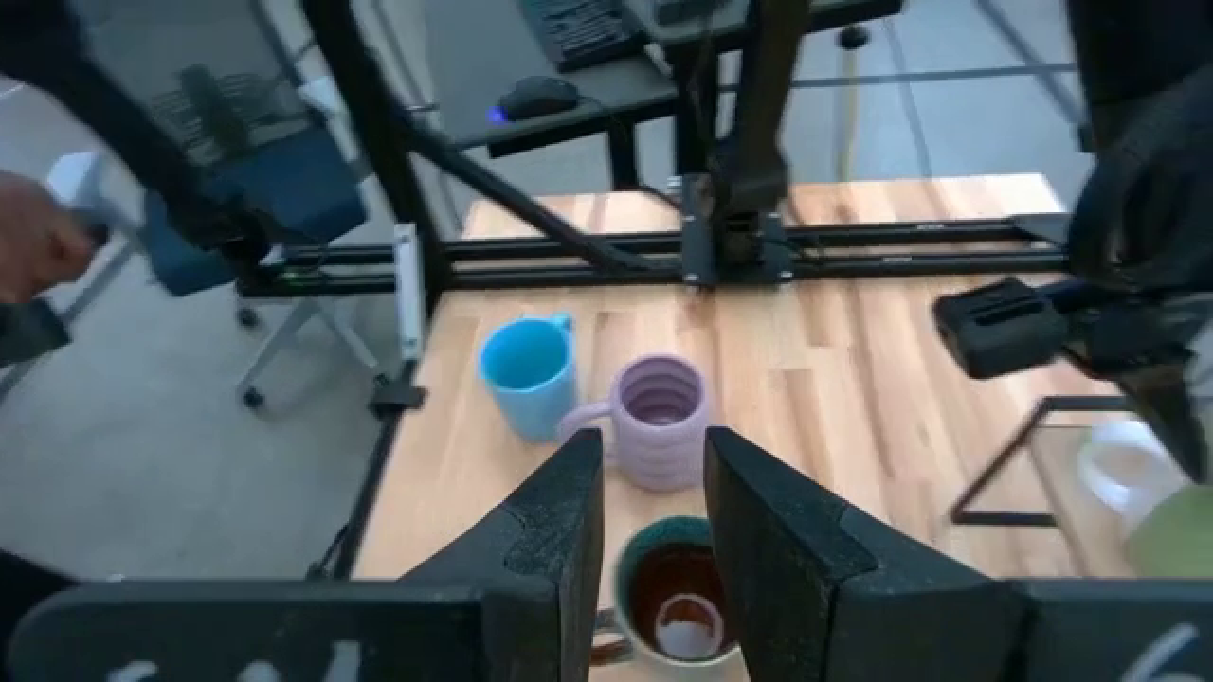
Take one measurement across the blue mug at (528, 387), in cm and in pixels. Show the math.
Real size ≈ 11.7 cm
Edges: (523, 319), (533, 440)
Apparent size = sqrt((533 - 523)^2 + (440 - 319)^2) = 121 px
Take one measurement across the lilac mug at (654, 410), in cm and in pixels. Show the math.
Real size ≈ 11.1 cm
Edges: (621, 469), (683, 360)
Apparent size = sqrt((683 - 621)^2 + (469 - 360)^2) = 125 px
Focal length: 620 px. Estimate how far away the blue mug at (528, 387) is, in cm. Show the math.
Distance = focal length * real size / apparent size = 620 * 11.7 / 121 = 60.0 cm
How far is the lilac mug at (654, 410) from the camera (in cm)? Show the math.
Distance = focal length * real size / apparent size = 620 * 11.1 / 125 = 55.1 cm
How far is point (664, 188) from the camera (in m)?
0.857
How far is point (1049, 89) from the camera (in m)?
2.417
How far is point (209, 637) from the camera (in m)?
0.035
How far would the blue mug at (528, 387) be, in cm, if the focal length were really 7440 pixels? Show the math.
Distance = focal length * real size / apparent size = 7440 * 11.7 / 121 = 719.4 cm
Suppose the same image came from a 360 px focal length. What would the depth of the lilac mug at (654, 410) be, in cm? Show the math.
Distance = focal length * real size / apparent size = 360 * 11.1 / 125 = 32.0 cm
